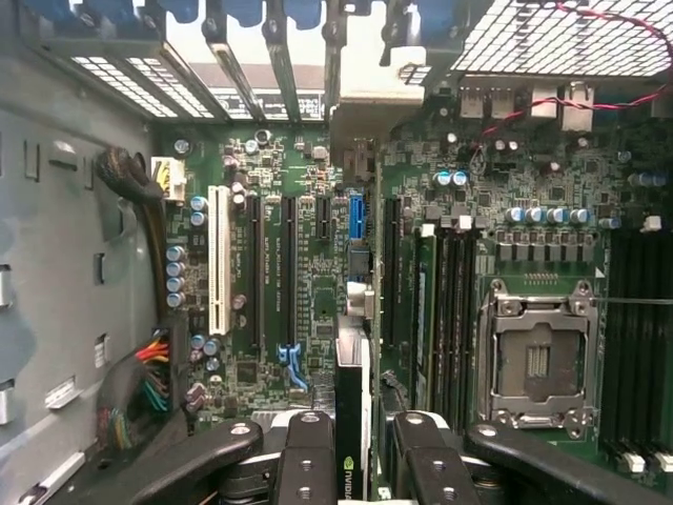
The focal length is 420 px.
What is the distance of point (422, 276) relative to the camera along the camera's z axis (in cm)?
24.0

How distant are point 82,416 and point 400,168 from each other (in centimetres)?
20.6

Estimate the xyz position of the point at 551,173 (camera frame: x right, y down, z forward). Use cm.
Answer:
(13.1, -5.1, 25.0)

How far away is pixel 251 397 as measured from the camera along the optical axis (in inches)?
10.10

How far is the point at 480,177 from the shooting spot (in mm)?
252

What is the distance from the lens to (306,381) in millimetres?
255

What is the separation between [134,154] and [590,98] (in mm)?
249

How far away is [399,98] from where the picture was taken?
0.364 ft

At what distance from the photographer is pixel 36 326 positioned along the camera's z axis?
0.490 feet

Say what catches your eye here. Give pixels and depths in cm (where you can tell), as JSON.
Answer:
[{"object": "motherboard", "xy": [273, 274], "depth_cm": 25.2}, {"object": "gpu", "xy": [355, 368]}]

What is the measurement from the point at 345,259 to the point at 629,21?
0.553 ft

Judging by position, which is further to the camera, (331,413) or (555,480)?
(331,413)

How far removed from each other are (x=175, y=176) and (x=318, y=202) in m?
0.081

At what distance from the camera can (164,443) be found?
20.3 centimetres

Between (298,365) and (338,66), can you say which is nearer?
(338,66)

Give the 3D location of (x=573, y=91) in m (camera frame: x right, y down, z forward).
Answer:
(0.128, -0.090, 0.221)

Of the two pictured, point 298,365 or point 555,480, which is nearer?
point 555,480

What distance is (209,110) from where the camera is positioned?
22.2cm
